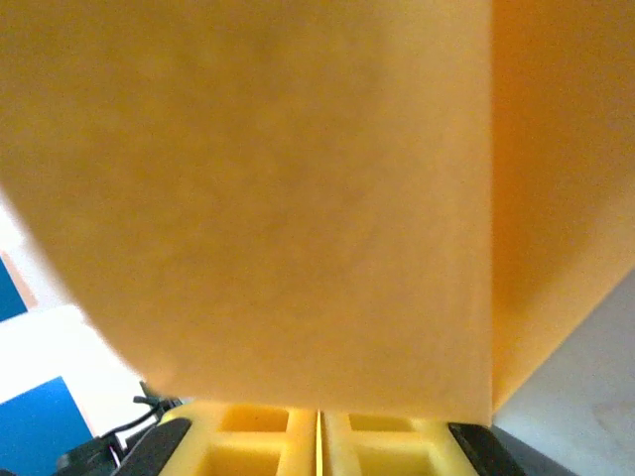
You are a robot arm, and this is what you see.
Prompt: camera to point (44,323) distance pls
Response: 0.617 metres from the camera.

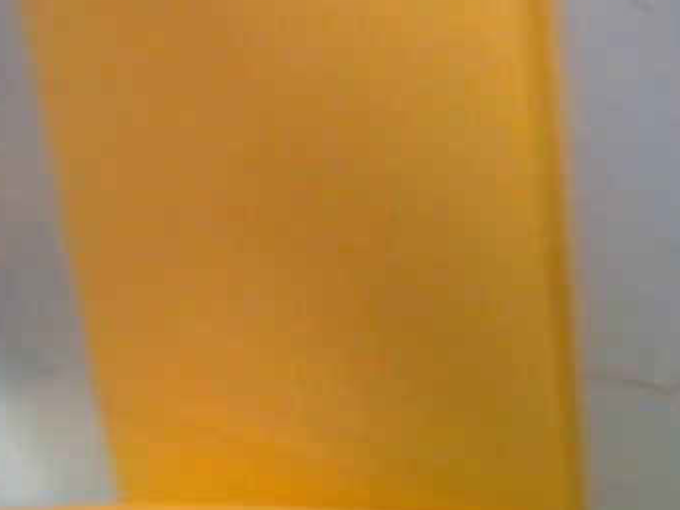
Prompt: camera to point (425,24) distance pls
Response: 0.088 metres from the camera.

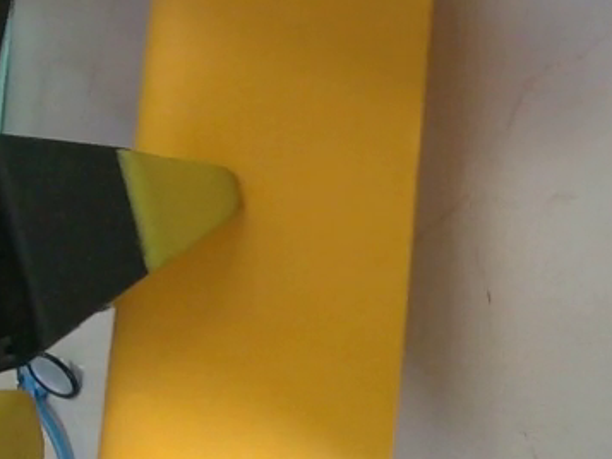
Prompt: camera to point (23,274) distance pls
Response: 0.183 metres from the camera.

